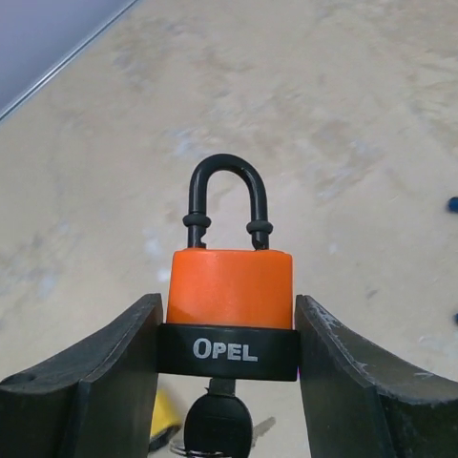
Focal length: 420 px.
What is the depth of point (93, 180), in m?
0.470
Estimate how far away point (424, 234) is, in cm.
36.9
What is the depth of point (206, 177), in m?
0.162
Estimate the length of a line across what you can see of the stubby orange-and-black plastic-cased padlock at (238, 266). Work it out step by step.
True span ≈ 4.1 cm
Edge pixels: (172, 264), (292, 269)
Span in the image = √((292 − 172)² + (269 − 264)²) = 120 px
